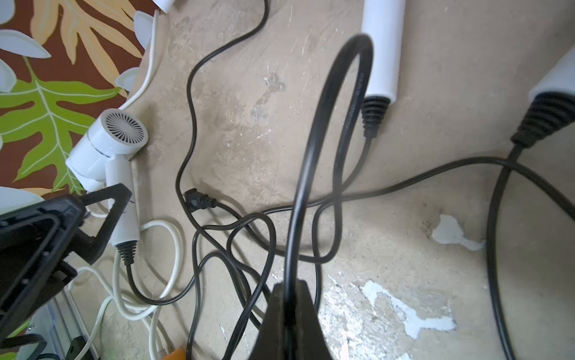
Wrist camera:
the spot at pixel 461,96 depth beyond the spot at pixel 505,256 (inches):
1.0
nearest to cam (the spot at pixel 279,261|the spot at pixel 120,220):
spot at pixel 279,261
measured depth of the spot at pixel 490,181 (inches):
5.7
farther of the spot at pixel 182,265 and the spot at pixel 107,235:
spot at pixel 182,265
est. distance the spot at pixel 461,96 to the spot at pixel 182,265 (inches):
13.4
